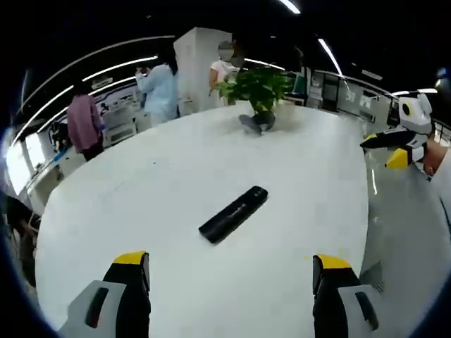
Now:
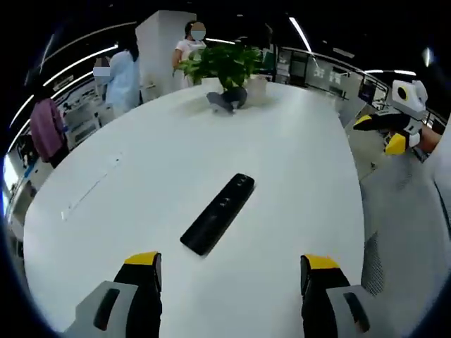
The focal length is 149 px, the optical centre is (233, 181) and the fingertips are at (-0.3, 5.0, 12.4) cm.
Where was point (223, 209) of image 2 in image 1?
[238, 212]
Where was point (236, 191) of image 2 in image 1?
[252, 199]
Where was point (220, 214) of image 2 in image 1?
[235, 215]
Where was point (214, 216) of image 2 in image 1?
[230, 215]
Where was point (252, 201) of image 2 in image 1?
[264, 208]
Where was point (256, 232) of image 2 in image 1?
[263, 233]
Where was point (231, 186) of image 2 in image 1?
[248, 195]
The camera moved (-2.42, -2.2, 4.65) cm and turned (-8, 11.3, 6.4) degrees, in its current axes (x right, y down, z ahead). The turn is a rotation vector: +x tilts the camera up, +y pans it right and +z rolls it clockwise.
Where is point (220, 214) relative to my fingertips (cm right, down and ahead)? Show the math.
In image 1: (235, 215)
Lens distortion: small
Corrected for the turn = (235, 215) rotated by (8, -11.3, -6.4) degrees = (208, 195)
Parallax in y = 195 - 214 = -19 px
Pixels from centre = 195 - 181 = 14 px
Depth = (focal length · move down - pixels from centre · move ahead) / parallax = (149 · (-2.2) - 14 · 4.65) / (-19) = (-327.8 - 65.1) / (-19) = -392.9 / (-19) = 20.7 cm
Right of the camera = (x - centre x) · depth / focal length = (220 - 233) · 20.7 / 149 = -1.8 cm
Down from the camera = (y - centre y) · depth / focal length = (214 - 181) · 20.7 / 149 = 4.6 cm
From the fingertips = (right, down, depth) - fingertips = (-1.8, 4.6, 20.7) - (-0.3, 5.0, 12.4) = (-1.5, -0.4, 8.3) cm
Is that point where the fingertips would close? no
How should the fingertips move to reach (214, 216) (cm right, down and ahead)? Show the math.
In image 1: (230, 215)
Lens distortion: small
Corrected for the turn = (230, 215) rotated by (8, -11.3, -6.4) degrees = (203, 196)
Parallax in y = 196 - 216 = -20 px
Pixels from centre = 196 - 181 = 15 px
Depth = (focal length · move down - pixels from centre · move ahead) / parallax = (149 · (-2.2) - 15 · 4.65) / (-20) = (-327.8 - 69.75) / (-20) = -397.55 / (-20) = 19.9 cm
Right of the camera = (x - centre x) · depth / focal length = (214 - 233) · 19.9 / 149 = -2.5 cm
Down from the camera = (y - centre y) · depth / focal length = (216 - 181) · 19.9 / 149 = 4.7 cm
From the fingertips = (right, down, depth) - fingertips = (-2.5, 4.7, 19.9) - (-0.3, 5.0, 12.4) = (-2.2, -0.3, 7.5) cm
Is that point where the fingertips would close? no
